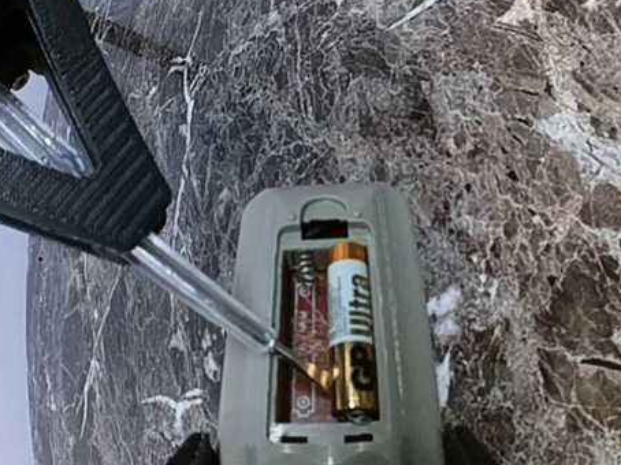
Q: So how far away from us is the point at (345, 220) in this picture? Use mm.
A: 121 mm
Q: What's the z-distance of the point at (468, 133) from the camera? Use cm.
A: 17 cm
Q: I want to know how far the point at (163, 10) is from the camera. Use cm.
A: 37 cm
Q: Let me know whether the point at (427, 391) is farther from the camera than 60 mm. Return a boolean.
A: true
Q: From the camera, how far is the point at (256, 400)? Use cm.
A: 9 cm
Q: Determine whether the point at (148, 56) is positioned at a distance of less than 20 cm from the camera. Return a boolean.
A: false
